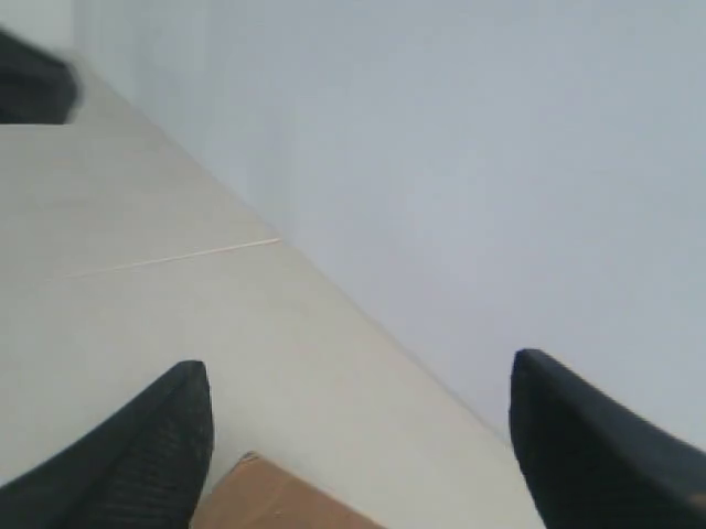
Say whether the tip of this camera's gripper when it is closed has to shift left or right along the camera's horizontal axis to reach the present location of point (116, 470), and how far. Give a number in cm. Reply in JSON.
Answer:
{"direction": "left", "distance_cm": 3.5}

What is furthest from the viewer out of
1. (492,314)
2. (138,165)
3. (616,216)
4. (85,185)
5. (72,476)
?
(138,165)

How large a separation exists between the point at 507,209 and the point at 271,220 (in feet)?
1.60

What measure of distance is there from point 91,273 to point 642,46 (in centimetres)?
73.9

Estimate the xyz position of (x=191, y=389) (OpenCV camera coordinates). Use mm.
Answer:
(-31, 28, 106)

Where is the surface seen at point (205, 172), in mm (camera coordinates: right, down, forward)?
(-308, -150, 1151)

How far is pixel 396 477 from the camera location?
61.6cm

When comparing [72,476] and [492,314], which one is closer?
[72,476]

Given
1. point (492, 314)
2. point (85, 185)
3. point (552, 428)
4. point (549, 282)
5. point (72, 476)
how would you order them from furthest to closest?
point (85, 185) → point (492, 314) → point (549, 282) → point (552, 428) → point (72, 476)

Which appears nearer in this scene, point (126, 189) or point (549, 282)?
point (549, 282)

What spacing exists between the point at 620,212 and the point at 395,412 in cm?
36.3

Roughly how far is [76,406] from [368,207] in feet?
1.47

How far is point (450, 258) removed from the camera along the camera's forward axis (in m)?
0.70

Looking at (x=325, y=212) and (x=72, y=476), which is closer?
(x=72, y=476)

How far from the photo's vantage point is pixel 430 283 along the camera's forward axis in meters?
0.73

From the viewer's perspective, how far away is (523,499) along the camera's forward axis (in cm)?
63.1

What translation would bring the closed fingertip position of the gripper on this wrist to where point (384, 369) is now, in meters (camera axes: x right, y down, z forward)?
(0.044, 0.144, 0.644)

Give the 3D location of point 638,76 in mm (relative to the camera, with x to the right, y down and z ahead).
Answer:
(261, -152, 501)

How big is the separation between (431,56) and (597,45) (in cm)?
20.5

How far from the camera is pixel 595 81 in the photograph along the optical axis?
1.741 ft

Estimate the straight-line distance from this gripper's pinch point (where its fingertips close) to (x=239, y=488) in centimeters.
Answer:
37.3

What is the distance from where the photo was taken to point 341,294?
0.90 meters

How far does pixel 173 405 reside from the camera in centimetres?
9.8

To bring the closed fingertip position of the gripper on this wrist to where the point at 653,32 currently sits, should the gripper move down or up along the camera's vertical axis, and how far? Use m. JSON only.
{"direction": "up", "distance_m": 0.220}

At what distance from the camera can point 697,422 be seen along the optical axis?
0.51m

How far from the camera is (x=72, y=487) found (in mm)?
72

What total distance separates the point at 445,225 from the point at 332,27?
0.34m
